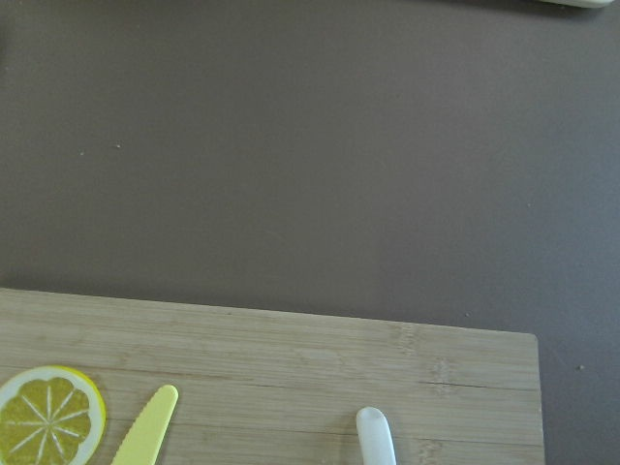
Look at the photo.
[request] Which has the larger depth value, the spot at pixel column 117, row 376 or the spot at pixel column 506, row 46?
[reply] Checking the spot at pixel column 117, row 376 against the spot at pixel column 506, row 46, the farther from the camera turns out to be the spot at pixel column 506, row 46.
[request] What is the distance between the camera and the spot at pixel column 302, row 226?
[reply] The range from the camera to the spot at pixel column 302, row 226 is 29.5 cm.
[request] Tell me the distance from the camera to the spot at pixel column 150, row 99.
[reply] The spot at pixel column 150, row 99 appears at a camera distance of 30.5 cm.
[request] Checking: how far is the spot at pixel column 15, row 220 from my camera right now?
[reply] Looking through the camera, the spot at pixel column 15, row 220 is about 27.1 cm away.
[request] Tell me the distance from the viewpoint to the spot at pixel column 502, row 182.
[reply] Seen from the camera, the spot at pixel column 502, row 182 lies at a depth of 32.4 cm.
